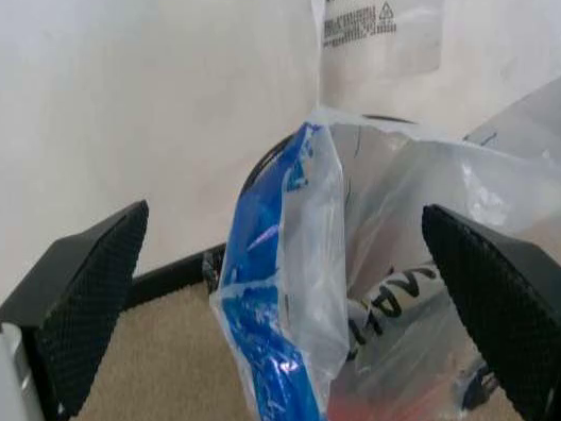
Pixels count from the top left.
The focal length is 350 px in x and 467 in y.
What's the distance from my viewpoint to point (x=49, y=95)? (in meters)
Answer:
roughly 0.459 meters
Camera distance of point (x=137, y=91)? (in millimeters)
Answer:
roughly 492 millimeters
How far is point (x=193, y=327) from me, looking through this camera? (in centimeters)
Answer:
roughly 59.9 centimeters
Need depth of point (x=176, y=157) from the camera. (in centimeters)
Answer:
roughly 55.2 centimeters
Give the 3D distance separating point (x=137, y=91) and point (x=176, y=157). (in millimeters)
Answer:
roughly 98 millimeters
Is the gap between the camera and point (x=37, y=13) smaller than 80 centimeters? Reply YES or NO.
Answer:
YES
